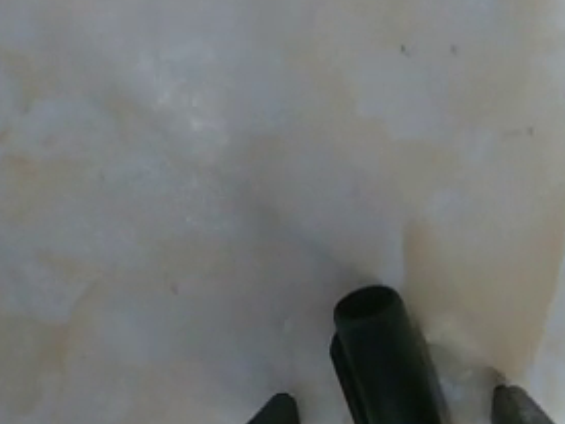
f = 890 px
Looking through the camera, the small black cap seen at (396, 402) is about 13.4 cm away.
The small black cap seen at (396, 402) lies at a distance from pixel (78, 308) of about 5.2 cm.
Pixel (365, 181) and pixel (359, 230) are 0.8 cm apart.
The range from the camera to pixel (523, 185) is 12.5 cm.
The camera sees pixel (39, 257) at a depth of 13.9 cm.
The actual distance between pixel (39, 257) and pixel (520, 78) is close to 7.6 cm.
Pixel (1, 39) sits 12.5 cm from the camera.
